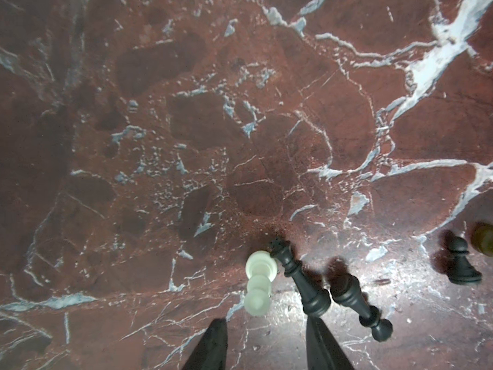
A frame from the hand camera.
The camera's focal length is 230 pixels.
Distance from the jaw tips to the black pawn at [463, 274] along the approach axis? 3.4 centimetres
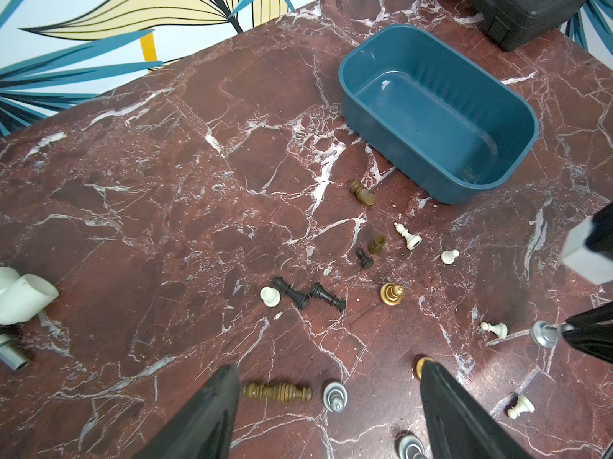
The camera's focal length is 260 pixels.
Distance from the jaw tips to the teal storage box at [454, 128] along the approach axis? 34.9 centimetres
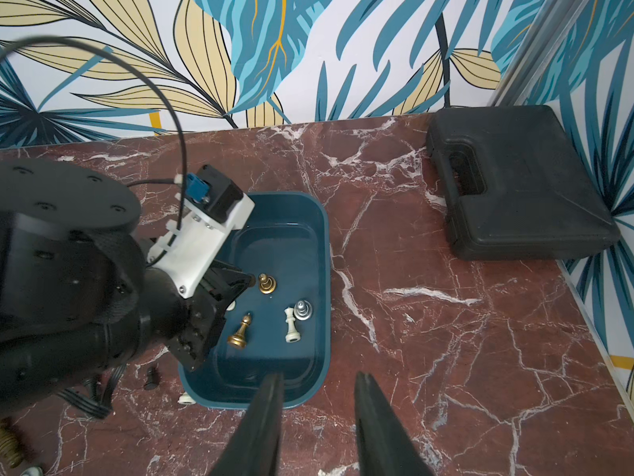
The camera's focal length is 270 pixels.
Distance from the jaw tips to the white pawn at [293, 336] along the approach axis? 18.8 centimetres
